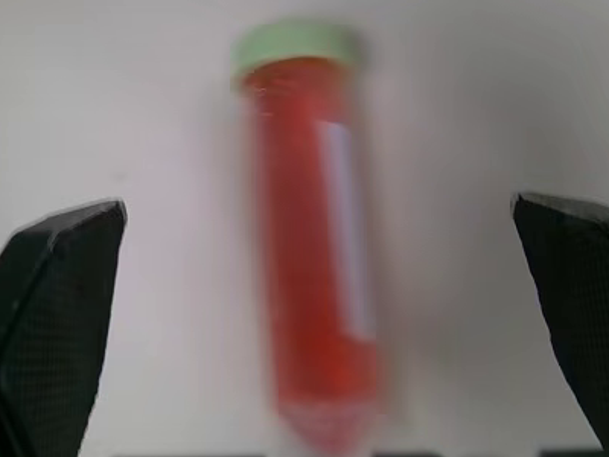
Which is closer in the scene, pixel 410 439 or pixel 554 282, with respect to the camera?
pixel 554 282

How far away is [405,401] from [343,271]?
0.121 feet

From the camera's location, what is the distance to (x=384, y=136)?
173 mm

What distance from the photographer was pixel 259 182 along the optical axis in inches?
6.31

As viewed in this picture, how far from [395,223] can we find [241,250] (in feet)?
0.140

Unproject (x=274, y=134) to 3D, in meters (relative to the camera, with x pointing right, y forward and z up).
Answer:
(-0.008, 0.157, 0.025)

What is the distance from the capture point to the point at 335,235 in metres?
0.154

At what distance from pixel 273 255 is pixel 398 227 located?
0.036m

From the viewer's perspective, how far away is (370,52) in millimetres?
179

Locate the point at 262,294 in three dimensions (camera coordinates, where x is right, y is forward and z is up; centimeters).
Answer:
(-1.1, 16.2, -1.8)

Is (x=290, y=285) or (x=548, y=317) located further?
(x=290, y=285)

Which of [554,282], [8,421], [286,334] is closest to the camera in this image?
[8,421]

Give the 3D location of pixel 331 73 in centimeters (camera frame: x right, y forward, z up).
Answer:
(0.7, 16.1, 4.2)

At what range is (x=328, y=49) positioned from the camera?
0.160 metres

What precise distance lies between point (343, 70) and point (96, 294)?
0.344 ft

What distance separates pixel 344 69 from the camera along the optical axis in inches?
6.85

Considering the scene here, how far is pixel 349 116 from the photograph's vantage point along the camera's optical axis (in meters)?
0.174

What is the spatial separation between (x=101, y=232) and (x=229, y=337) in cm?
7.6

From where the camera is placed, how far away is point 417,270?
16.3cm

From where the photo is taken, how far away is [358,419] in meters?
0.151

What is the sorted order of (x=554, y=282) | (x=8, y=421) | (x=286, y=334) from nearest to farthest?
(x=8, y=421) < (x=554, y=282) < (x=286, y=334)

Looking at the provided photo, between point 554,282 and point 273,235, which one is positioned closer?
point 554,282
